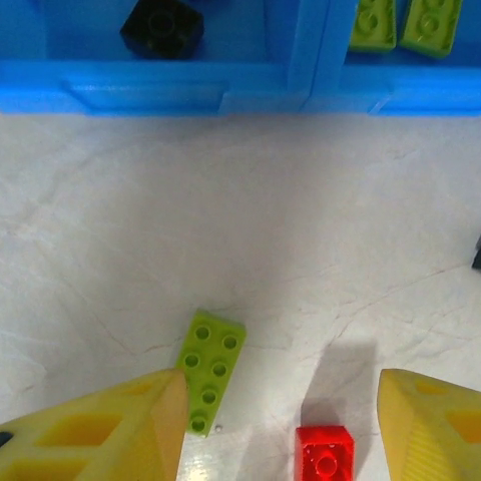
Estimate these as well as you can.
To stack the red lego at pixel <323, 446> on top of the lime-green lego at pixel <214, 340>, which way across the picture must the red lego at pixel <323, 446> be moved, right or left?

left

To keep a tool well away from the green brick at pixel <375, 25>, on which side of the lime-green lego at pixel <214, 340> should it wait, left or right in the image?

left

To slide the red lego at pixel <323, 446> away from the centre of the photo, which side of it should I push, left or right?

left

To centre the green brick at pixel <375, 25> in the frame, would a left or right pan of the camera help?

right

